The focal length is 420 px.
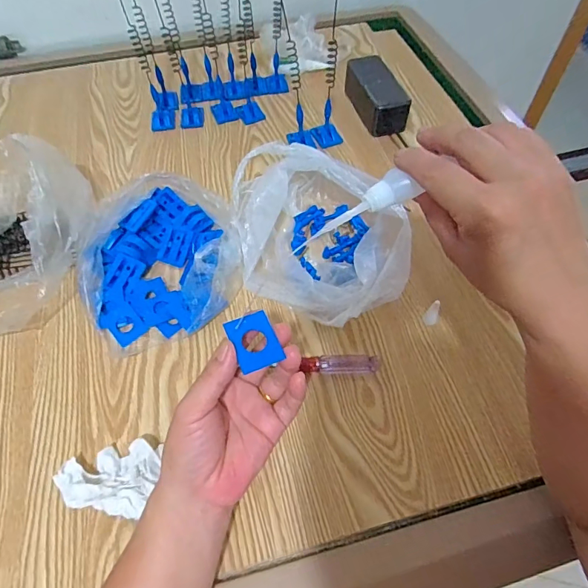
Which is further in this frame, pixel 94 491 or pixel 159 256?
pixel 159 256

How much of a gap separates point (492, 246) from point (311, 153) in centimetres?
29.1

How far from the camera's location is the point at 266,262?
1.578ft

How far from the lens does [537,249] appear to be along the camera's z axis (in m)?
0.223

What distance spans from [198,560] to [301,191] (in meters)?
0.402

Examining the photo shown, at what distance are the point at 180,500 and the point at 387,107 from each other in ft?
1.763

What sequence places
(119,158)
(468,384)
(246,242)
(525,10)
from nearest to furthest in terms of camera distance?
(468,384)
(246,242)
(119,158)
(525,10)

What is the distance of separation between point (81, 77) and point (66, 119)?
12.0 cm

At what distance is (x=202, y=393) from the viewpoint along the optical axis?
0.930 feet

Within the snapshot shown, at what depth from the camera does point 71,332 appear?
45.0 centimetres

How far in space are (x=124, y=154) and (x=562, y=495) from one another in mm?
638

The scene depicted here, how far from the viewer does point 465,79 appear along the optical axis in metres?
0.719

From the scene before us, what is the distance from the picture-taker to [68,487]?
1.149 ft

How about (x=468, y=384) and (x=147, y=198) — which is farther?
(x=147, y=198)

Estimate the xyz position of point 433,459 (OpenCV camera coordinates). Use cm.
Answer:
(12.3, 14.6, 37.6)

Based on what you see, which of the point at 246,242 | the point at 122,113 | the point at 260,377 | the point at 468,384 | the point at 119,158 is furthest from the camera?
the point at 122,113

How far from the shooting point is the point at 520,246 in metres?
0.223

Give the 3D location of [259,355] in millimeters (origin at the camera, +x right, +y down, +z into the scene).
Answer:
(-24, 42, 293)

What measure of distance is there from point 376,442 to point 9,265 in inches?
18.17

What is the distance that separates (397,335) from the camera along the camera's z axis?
0.443m

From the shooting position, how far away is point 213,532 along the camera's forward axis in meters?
0.289

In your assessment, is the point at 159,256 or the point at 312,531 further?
the point at 159,256

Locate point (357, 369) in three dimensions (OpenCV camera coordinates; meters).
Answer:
(0.063, 0.075, 0.422)
